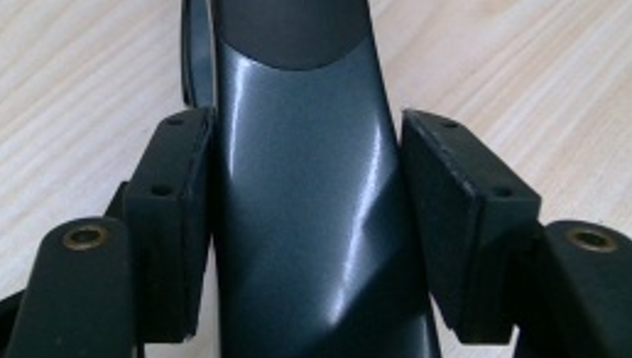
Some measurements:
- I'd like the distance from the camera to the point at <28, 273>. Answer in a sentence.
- The point at <28, 273> is at a depth of 6.1 inches.
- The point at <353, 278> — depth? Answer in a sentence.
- Relative to the camera, the point at <353, 278> sits at a depth of 3.4 inches.
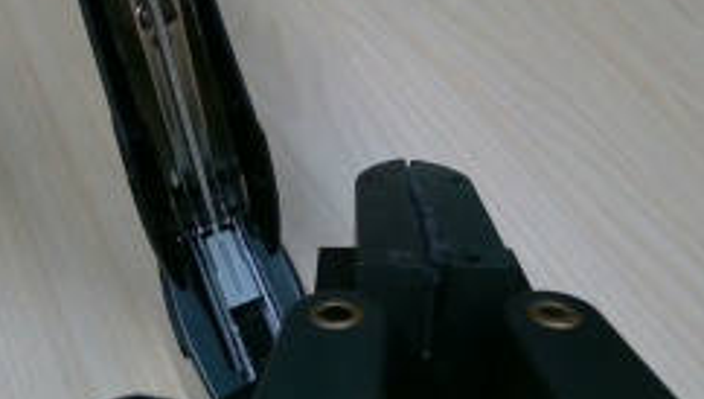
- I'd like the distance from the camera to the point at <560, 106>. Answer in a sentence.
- The point at <560, 106> is at a depth of 13.2 inches.
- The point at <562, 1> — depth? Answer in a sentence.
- Relative to the camera, the point at <562, 1> sits at a depth of 14.7 inches.
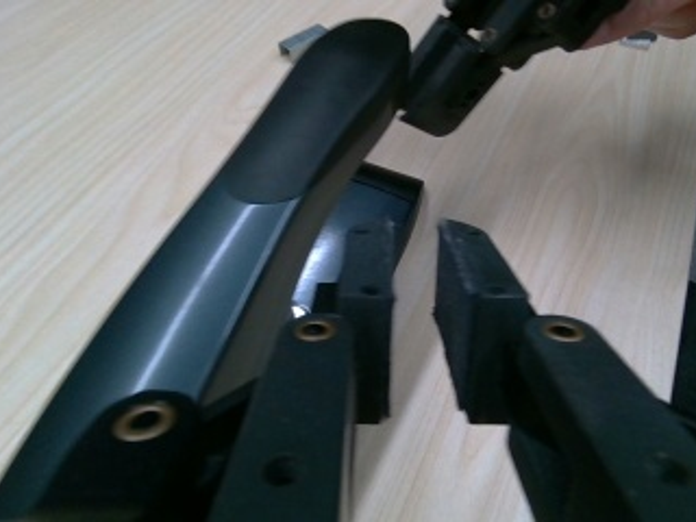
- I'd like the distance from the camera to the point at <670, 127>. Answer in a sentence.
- The point at <670, 127> is at a depth of 10.5 inches.
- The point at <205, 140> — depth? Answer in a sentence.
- Relative to the camera, the point at <205, 140> sits at a depth of 11.0 inches.
